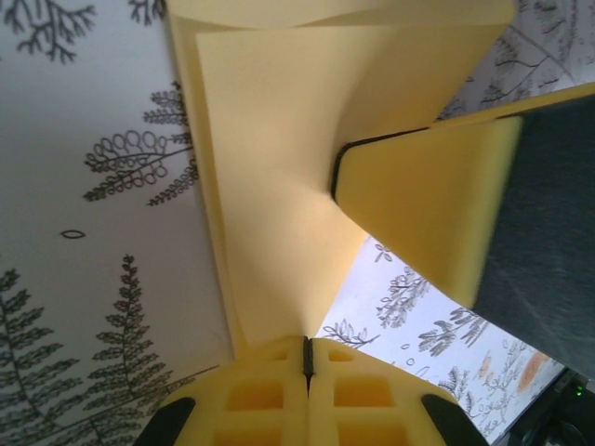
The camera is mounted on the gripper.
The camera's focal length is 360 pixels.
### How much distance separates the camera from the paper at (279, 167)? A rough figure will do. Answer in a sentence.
The paper at (279, 167) is at a depth of 3 in.

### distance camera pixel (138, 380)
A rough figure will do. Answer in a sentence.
Pixel (138, 380) has a depth from the camera of 3 in.

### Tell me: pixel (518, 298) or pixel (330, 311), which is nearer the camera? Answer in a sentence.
From the camera's viewpoint, the closer of pixel (518, 298) and pixel (330, 311) is pixel (518, 298).

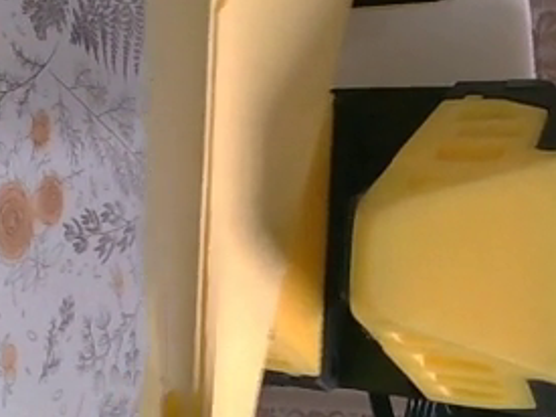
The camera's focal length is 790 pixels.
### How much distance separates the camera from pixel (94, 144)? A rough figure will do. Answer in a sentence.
Pixel (94, 144) is at a depth of 18 in.

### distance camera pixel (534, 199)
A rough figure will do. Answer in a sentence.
Pixel (534, 199) has a depth from the camera of 4 in.

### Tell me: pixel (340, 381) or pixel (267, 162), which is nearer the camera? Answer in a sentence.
From the camera's viewpoint, the closer of pixel (340, 381) and pixel (267, 162) is pixel (267, 162).

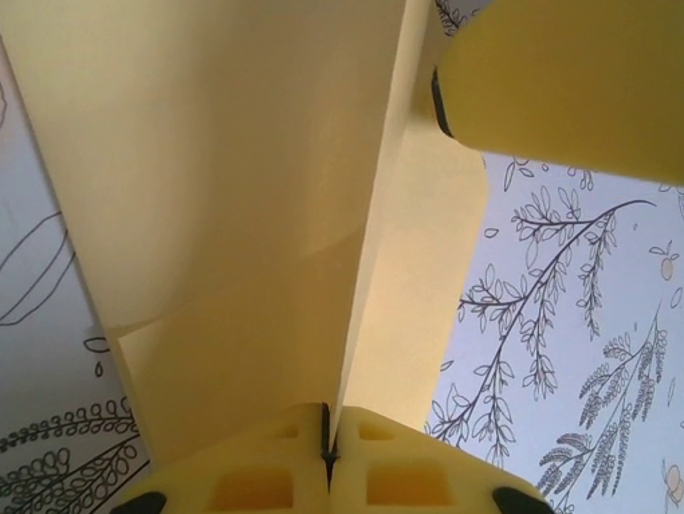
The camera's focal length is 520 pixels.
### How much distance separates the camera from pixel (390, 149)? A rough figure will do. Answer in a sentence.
Pixel (390, 149) is at a depth of 5 in.

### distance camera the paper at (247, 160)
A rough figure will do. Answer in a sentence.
The paper at (247, 160) has a depth from the camera of 4 in.

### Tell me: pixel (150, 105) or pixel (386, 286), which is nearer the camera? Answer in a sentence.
From the camera's viewpoint, the closer of pixel (150, 105) and pixel (386, 286) is pixel (150, 105).

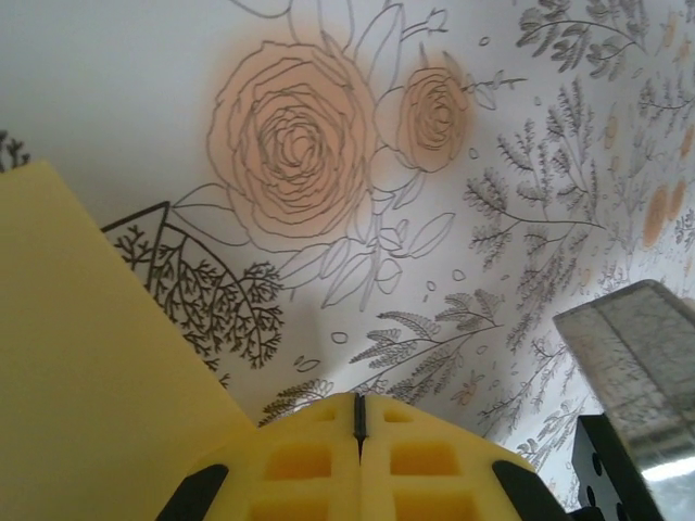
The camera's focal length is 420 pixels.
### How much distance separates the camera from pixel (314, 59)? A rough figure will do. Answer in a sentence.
Pixel (314, 59) is at a depth of 3 in.

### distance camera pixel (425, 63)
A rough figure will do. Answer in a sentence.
Pixel (425, 63) has a depth from the camera of 4 in.

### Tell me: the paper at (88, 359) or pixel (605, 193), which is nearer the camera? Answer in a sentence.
From the camera's viewpoint, the closer of the paper at (88, 359) and pixel (605, 193) is the paper at (88, 359).

